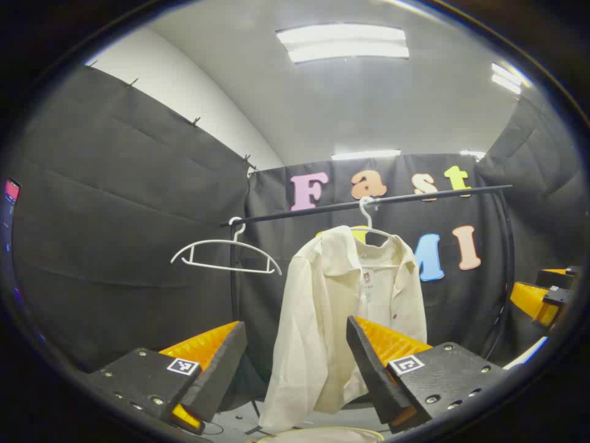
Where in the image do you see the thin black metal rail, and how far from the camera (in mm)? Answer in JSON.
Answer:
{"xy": [393, 199], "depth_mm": 523}

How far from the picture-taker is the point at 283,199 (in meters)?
1.571

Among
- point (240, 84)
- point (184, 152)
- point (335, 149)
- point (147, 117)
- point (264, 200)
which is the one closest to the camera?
point (147, 117)

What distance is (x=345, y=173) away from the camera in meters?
1.490

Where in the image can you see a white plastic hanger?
(369, 230)

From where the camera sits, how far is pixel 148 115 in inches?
30.61

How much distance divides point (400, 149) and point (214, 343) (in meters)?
3.546

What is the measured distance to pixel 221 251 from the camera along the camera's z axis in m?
1.224

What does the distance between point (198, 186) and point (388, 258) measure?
1.175 metres

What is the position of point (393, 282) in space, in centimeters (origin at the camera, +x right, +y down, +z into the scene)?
(29.6, 20.7, 51.1)

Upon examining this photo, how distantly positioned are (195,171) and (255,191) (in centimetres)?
62.9

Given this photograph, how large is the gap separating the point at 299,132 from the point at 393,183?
2.240 meters

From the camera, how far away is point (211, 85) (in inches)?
70.19

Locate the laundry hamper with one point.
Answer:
(325, 434)

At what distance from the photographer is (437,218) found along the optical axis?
3.242ft

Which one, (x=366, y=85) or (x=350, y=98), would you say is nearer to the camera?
(x=366, y=85)

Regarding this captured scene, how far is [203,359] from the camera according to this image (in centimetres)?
8.4

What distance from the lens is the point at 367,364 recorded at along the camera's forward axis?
81mm

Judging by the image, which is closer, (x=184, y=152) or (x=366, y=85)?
(x=184, y=152)

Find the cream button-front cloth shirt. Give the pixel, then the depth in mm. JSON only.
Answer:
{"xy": [343, 307], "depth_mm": 423}

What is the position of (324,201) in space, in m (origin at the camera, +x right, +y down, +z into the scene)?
(0.219, -0.170, 1.455)
